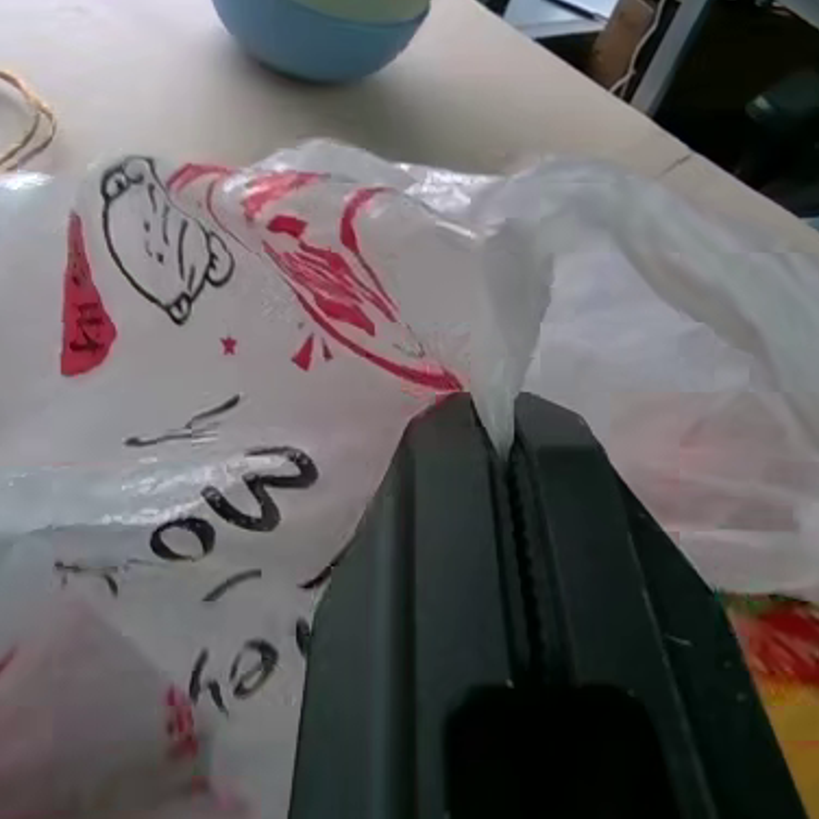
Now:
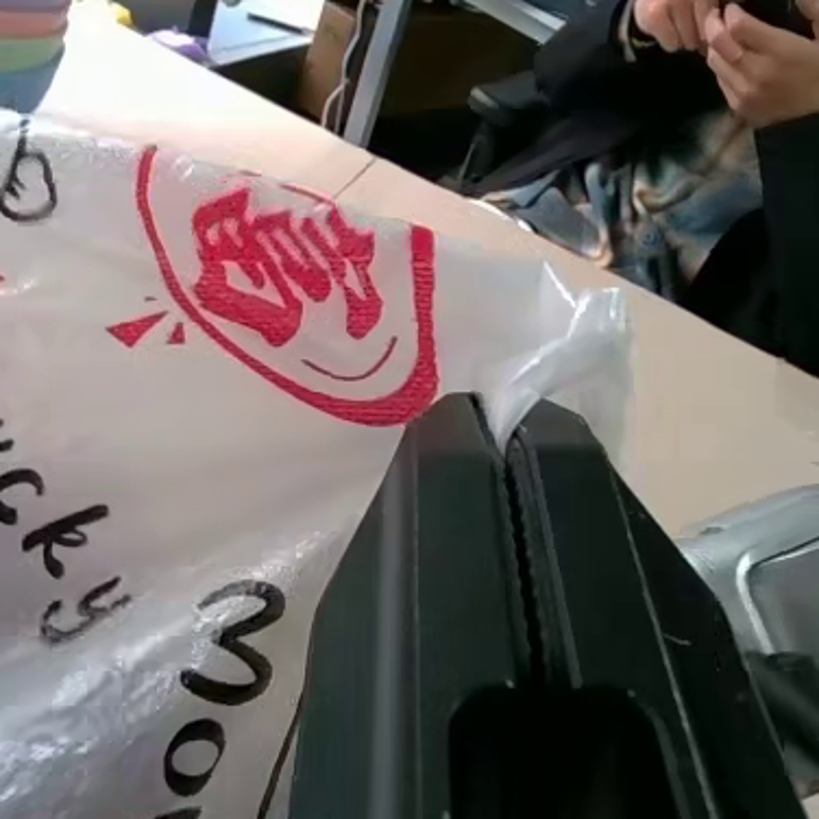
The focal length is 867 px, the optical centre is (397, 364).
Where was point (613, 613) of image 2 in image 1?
on the gripper
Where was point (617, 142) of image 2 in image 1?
out of view
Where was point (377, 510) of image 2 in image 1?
on the gripper
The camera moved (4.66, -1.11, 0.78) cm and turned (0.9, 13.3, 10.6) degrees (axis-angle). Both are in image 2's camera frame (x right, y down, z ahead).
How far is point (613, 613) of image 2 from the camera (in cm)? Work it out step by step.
Match in image 1: it moves with the camera, so can't triangulate
Depth by eye ≈ 6.2 cm
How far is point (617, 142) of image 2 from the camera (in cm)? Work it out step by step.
Match in image 1: out of view, so can't triangulate
Depth by eye ≈ 90.5 cm
